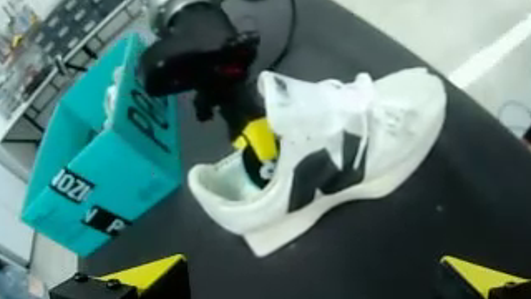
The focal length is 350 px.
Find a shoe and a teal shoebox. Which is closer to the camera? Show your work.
Shoe: at (355, 137), depth ~ 34.1 cm
Teal shoebox: at (105, 168), depth ~ 45.0 cm
Depths: 34.1 < 45.0
Closer: shoe
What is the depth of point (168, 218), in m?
0.496
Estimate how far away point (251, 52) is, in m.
0.335
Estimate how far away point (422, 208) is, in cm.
33.7
